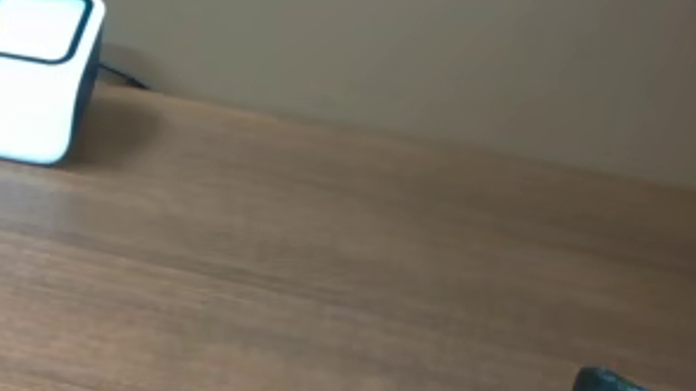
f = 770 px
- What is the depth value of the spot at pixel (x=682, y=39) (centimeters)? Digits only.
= 62.7
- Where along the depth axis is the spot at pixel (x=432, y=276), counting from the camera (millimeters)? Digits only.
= 487
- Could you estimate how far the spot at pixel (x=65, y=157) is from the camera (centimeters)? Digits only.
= 50.0
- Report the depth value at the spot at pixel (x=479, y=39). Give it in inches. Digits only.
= 24.4
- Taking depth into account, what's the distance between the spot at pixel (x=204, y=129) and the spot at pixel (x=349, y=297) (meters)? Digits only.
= 0.208
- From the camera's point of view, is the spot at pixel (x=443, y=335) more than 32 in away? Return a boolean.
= false
